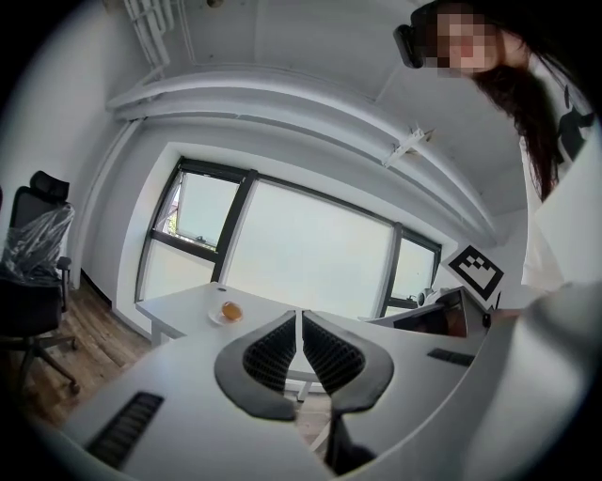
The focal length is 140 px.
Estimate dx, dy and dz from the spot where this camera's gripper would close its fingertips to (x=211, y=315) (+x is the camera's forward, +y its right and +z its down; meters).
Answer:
(0.339, -0.350, 0.228)

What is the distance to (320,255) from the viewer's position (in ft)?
4.43

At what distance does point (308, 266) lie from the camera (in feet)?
4.34

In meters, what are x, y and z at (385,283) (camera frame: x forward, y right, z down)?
(1.370, 0.905, 0.455)

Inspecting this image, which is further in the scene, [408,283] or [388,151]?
[408,283]

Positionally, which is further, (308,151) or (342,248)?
(342,248)

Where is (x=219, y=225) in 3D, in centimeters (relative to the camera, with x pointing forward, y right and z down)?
(139.6, -87.8, -16.6)

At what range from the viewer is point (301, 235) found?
134.6cm

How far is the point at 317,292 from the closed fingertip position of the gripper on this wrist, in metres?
1.29

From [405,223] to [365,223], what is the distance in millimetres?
485

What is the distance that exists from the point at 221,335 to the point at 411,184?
1.72 meters

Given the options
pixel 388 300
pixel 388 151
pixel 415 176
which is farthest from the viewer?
pixel 388 300

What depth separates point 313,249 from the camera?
1.35 m

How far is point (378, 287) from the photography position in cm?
140.3

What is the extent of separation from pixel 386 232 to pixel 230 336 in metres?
1.68

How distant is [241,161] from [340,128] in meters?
0.89

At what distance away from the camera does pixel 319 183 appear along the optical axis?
47.92 inches

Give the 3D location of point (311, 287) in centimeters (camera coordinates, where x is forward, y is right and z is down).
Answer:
(130.8, 9.9, 43.6)

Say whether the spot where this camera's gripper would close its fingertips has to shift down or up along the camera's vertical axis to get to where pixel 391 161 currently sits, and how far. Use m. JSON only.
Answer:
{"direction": "up", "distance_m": 0.680}

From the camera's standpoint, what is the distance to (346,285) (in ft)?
4.45

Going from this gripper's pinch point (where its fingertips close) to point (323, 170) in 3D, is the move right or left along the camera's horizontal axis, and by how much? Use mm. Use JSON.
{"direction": "right", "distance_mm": 168}

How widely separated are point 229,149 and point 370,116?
3.564 ft

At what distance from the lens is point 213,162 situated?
4.105 ft

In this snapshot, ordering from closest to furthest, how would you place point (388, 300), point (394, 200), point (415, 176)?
point (415, 176) → point (394, 200) → point (388, 300)

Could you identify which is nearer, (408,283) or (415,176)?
(415,176)

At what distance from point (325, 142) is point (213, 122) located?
1053 millimetres

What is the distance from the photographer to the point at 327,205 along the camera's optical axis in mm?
1415
